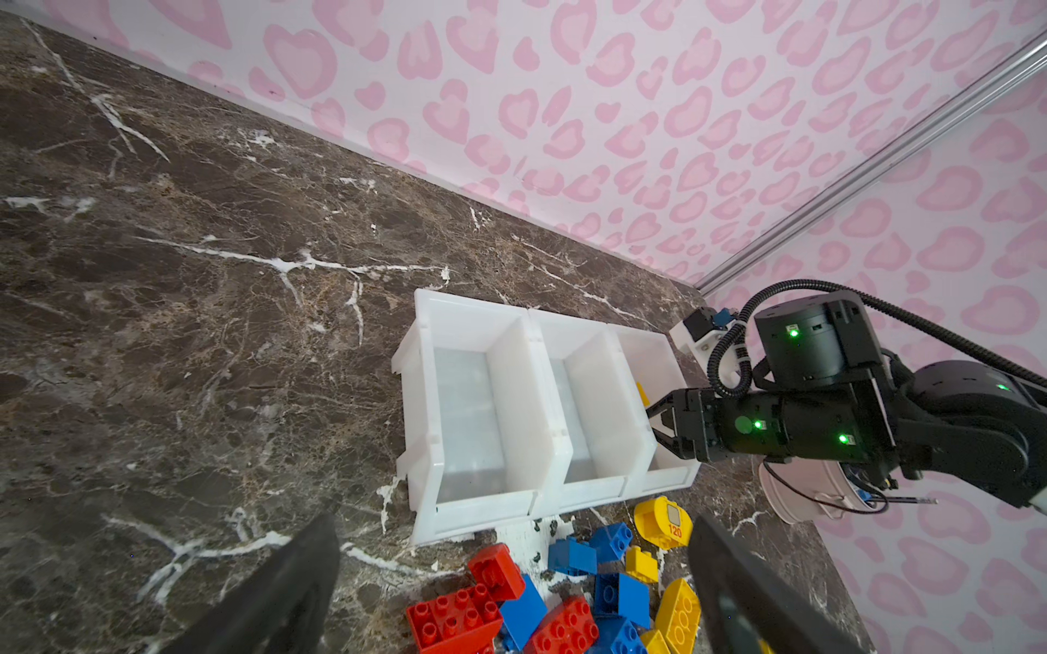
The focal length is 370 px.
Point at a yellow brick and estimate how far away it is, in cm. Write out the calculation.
Pixel: (663, 521)
Edges: (657, 498), (670, 548)
Apparent size = √((670 - 657)² + (548 - 498)²) = 52 px
Physical size ≈ 5.6 cm
Depth = focal length × physical size / apparent size = 370 × 5.6 / 52 = 39.8 cm
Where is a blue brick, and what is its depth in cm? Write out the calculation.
Pixel: (521, 611)
Edges: (503, 603), (537, 626)
Apparent size = √((537 - 503)² + (626 - 603)²) = 41 px
Physical size ≈ 3.4 cm
Depth = focal length × physical size / apparent size = 370 × 3.4 / 41 = 30.7 cm
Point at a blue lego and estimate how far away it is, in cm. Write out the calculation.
Pixel: (572, 557)
Edges: (548, 556), (596, 556)
Apparent size = 596 - 548 = 48 px
Physical size ≈ 4.4 cm
Depth = focal length × physical size / apparent size = 370 × 4.4 / 48 = 33.9 cm
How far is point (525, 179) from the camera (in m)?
0.60
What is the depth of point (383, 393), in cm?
33.7
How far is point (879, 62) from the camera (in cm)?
54.6
